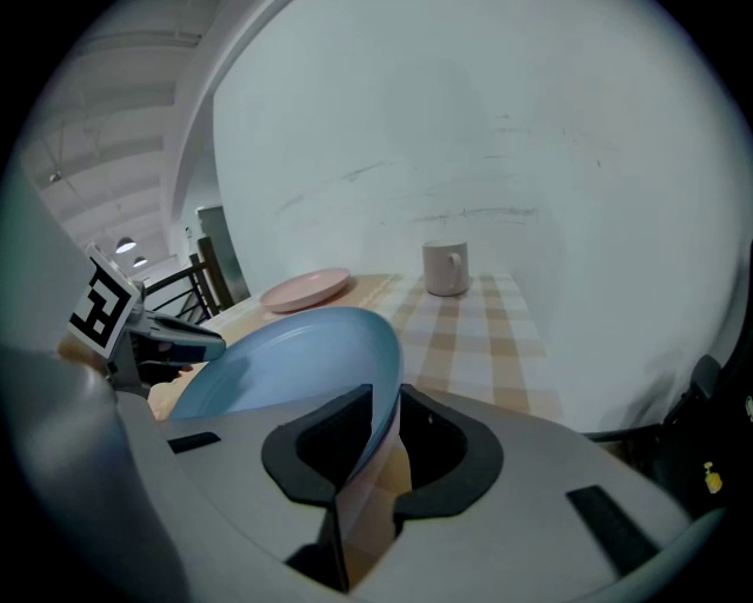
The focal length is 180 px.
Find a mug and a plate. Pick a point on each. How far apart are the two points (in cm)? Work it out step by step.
Mug: pixel (445, 258), depth: about 28.2 cm
Plate: pixel (301, 290), depth: about 51.3 cm
Offset in the image plane: about 35.2 cm
Depth offset = 51.3 - 28.2 = 23.1 cm
Straight-line distance = sqrt(offset in the image plane^2 + depth offset^2) = sqrt(35.2^2 + 23.1^2) = 42.1 cm
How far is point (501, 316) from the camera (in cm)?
22.8
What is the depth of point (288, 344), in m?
0.216
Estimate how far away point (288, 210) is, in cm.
57.3
